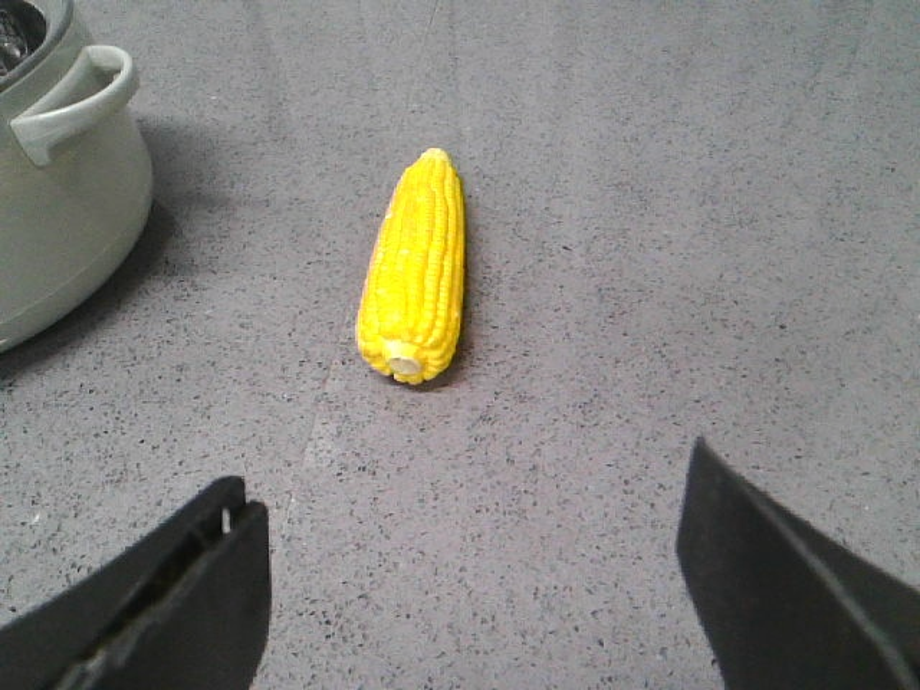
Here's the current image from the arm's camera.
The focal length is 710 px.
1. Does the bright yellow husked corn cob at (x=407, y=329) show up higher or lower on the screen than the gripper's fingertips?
higher
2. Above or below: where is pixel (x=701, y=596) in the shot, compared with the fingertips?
below
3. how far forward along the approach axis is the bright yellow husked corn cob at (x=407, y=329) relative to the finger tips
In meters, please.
0.217 meters
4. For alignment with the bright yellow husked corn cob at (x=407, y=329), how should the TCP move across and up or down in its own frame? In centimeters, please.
2.7 centimeters to the left, 4.8 centimeters down
